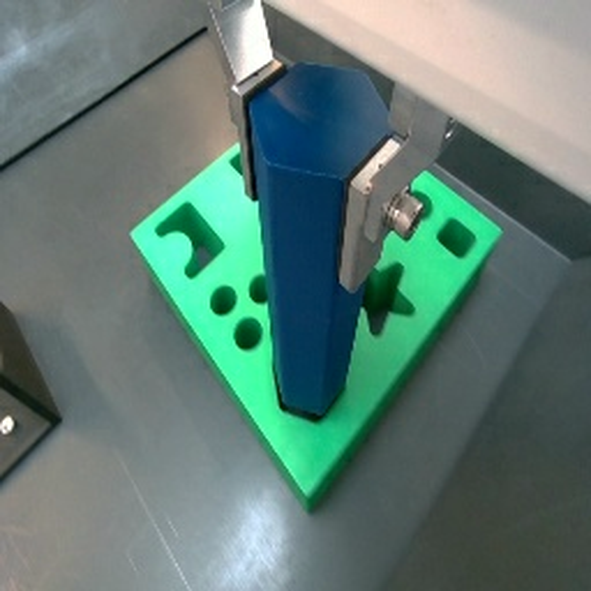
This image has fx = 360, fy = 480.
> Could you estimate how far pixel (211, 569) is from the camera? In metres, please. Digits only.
0.252
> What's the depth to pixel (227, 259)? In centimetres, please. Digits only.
30.0
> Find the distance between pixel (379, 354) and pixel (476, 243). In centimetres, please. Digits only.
11.4
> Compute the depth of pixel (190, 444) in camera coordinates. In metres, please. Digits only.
0.290
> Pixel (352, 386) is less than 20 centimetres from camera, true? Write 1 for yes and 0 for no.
0
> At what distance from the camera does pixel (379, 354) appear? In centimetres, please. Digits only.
25.8
